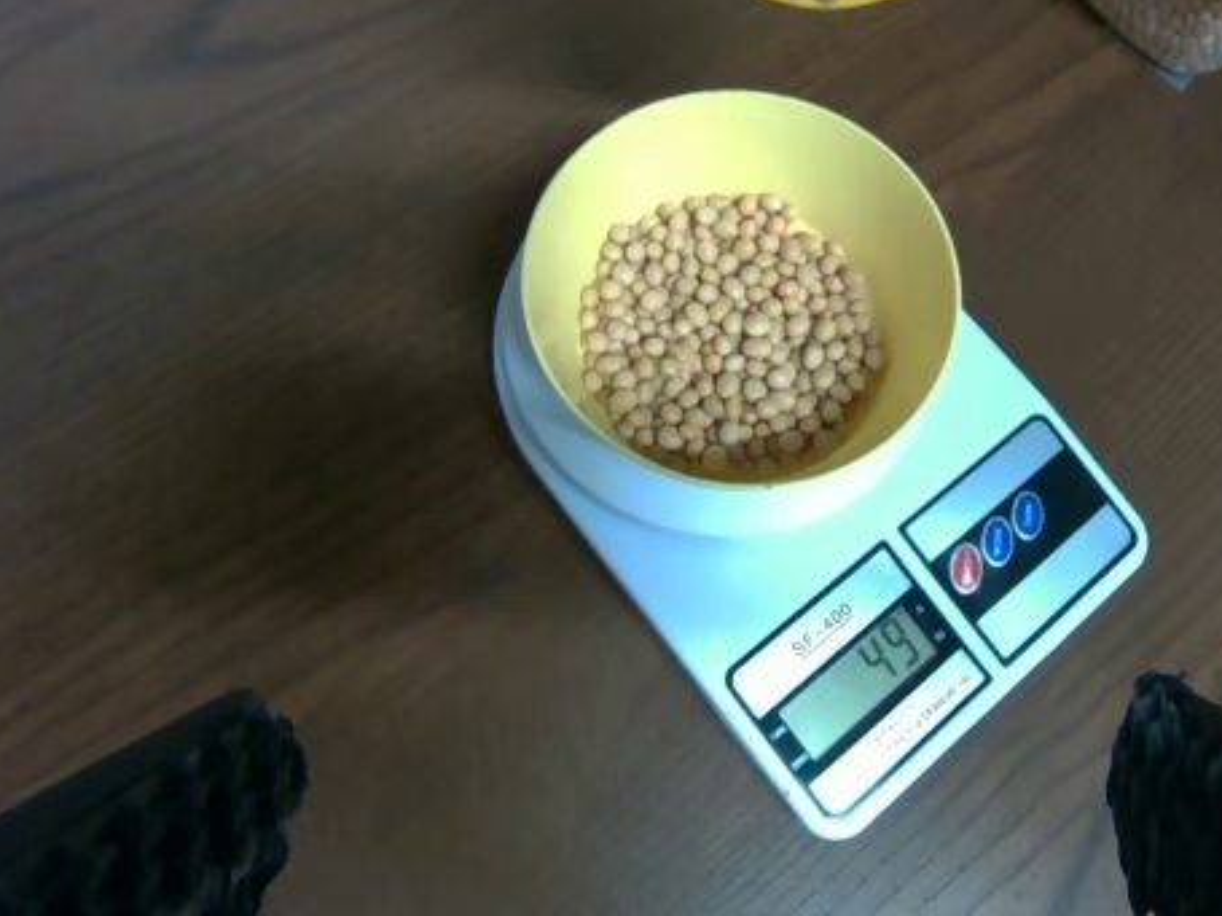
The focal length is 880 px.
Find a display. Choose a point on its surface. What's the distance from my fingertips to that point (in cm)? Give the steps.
Where the fingertips would meet: pixel (700, 742), depth ≈ 9.5 cm
Display: pixel (879, 662), depth ≈ 26.9 cm
Ahead = object depth − fingertip depth = 26.9 − 9.5 = 17.4 cm
Right of the fingertips ≈ 5.4 cm
Down from the fingertips ≈ 3.7 cm
Distance = √(ahead² + right² + down²) = √(17.4² + 5.4² + 3.7²) = 18.6 cm
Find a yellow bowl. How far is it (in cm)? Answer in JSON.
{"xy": [723, 141], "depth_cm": 26.7}
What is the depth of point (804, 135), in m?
0.262
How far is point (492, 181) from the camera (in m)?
0.334
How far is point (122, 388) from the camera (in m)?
0.295
